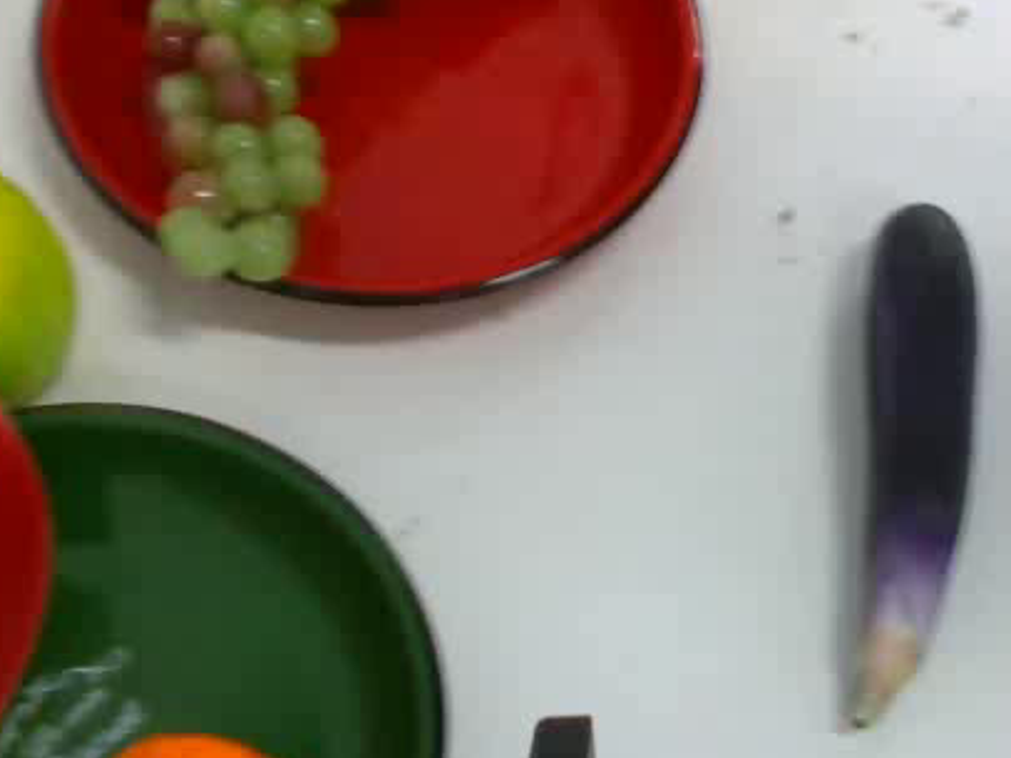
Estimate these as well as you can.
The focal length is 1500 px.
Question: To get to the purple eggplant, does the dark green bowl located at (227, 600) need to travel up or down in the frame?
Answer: Up

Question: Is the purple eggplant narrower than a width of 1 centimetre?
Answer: No

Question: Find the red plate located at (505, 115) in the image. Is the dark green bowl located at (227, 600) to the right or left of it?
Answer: Left

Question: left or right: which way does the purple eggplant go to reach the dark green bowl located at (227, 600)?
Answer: Left

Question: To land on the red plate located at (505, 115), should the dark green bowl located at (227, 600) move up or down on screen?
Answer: Up

